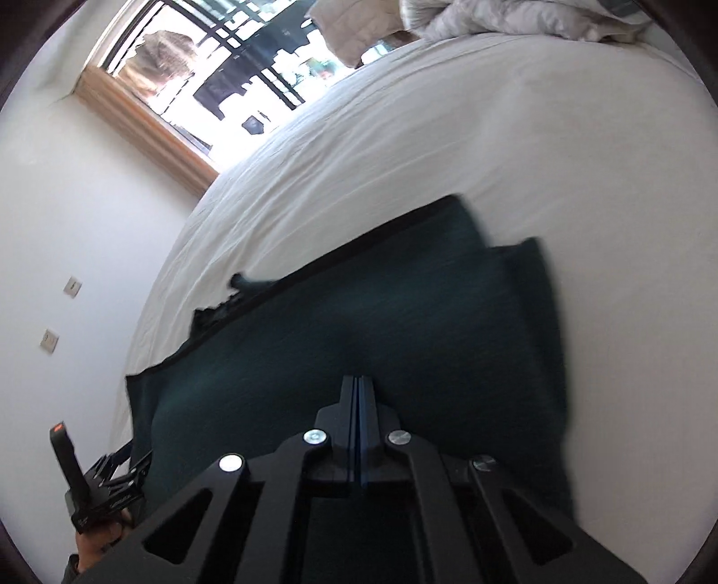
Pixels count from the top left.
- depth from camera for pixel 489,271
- 118 millimeters.
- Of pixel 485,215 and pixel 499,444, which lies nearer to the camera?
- Pixel 499,444.
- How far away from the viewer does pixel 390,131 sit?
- 290 millimeters.
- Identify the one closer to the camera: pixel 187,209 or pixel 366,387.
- Pixel 366,387.
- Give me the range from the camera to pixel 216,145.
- 2509 millimeters.
